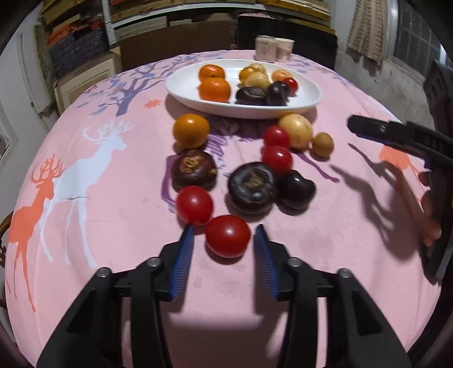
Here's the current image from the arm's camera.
**Question:** In this wrist-camera image, is the red cherry tomato at (228, 236) farther from the camera than the pale yellow fruit at (296, 130) or closer to it?
**Answer:** Closer.

**Question:** hey, in this photo is the orange fruit at (191, 131) on the left or right side of the pale yellow fruit at (296, 130)?
**Answer:** Left.

**Question:** If the orange fruit at (191, 131) were slid to the dark plum, which way would it move in the image, down or up?
**Answer:** Down.

**Question:** In the camera view, which way is the dark plum from the red cherry tomato at (228, 236): left or right?
**Answer:** Right.

**Question:** Is the width of the red cherry tomato at (228, 236) small enough for fingers that open to 0.05 metres?
**Answer:** Yes.

